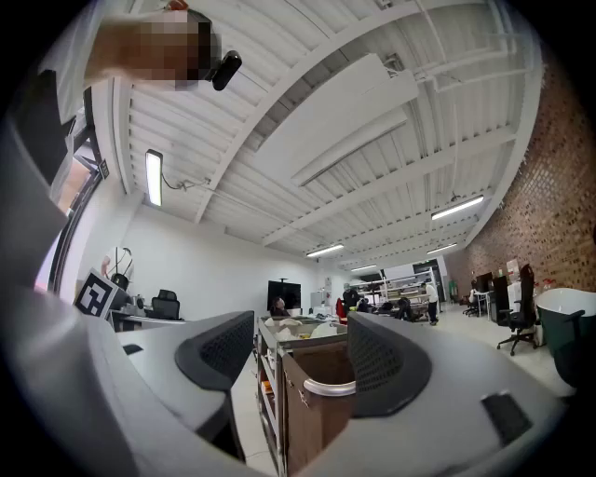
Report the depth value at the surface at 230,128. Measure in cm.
124
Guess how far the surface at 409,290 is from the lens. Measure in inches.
167
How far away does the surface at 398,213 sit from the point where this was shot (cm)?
280
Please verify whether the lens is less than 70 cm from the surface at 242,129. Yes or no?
no
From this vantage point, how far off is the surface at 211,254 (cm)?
290
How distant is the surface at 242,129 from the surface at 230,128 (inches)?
11
